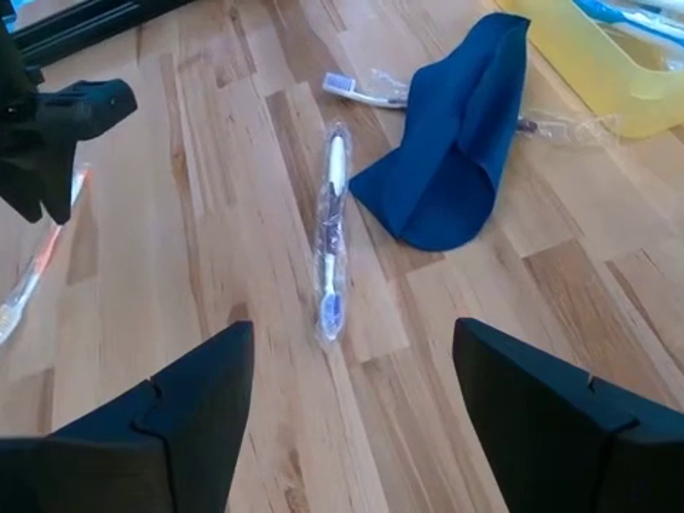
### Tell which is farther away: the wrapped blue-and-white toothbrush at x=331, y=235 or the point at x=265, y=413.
wrapped blue-and-white toothbrush at x=331, y=235

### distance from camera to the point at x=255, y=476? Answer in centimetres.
28.0

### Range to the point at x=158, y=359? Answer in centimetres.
33.3

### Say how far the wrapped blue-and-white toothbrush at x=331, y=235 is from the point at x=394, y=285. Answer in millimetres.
60

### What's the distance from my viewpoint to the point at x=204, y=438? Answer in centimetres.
7.0

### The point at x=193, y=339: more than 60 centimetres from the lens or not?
no

